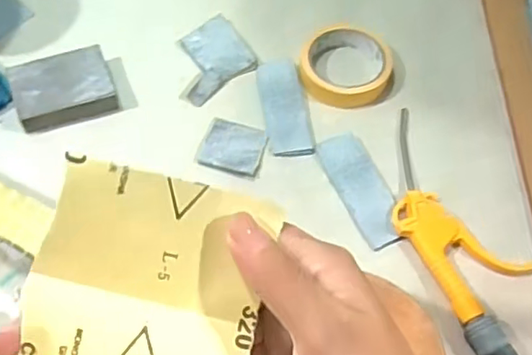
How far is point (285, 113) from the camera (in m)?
0.59
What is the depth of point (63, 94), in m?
0.58
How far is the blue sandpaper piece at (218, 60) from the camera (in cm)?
62.7
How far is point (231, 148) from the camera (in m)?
0.57
